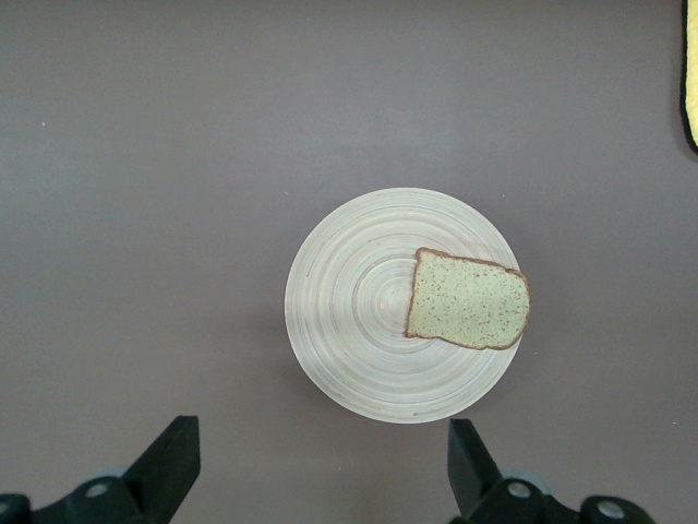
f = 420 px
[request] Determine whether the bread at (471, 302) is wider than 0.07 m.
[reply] Yes.
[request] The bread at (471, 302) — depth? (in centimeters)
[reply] I'd say 51.2 cm.
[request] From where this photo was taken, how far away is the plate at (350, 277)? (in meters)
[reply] Roughly 0.548 m from the viewpoint.
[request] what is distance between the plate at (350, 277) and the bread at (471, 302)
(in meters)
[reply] It comes to 0.154 m.
